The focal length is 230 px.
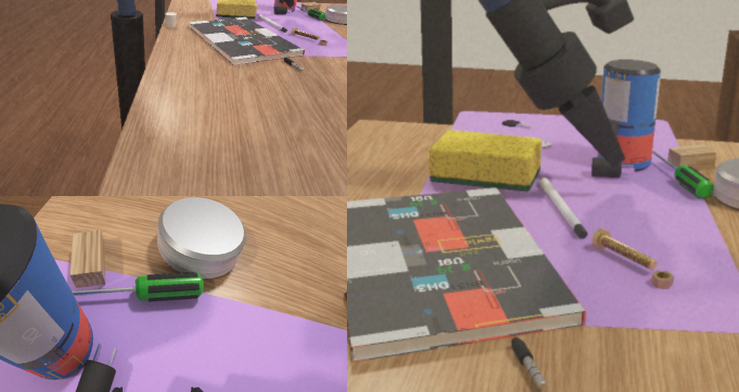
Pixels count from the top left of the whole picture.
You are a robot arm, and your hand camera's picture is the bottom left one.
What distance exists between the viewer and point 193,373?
17.3 cm

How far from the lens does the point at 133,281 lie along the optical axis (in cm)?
20.8

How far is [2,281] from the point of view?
0.063m

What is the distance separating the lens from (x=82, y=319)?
14.5cm

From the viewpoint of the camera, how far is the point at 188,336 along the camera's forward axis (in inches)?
7.40

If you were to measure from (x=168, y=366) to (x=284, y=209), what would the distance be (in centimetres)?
26.8

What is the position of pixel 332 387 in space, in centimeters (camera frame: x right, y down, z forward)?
(15.7, 8.7, 17.6)

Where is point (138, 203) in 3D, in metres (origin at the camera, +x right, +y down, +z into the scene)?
(-0.040, -0.110, 0.263)

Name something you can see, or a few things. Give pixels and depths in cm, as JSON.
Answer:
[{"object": "charger", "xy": [95, 382], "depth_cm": 14.2}, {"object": "screwdriver", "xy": [159, 287], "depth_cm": 18.3}, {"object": "can", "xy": [6, 294], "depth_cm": 6.4}, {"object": "block", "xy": [87, 259], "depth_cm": 19.0}]

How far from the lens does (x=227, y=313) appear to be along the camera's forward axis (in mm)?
202

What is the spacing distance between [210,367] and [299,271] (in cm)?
15.5

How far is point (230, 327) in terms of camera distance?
196mm

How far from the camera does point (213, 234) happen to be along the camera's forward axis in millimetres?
200
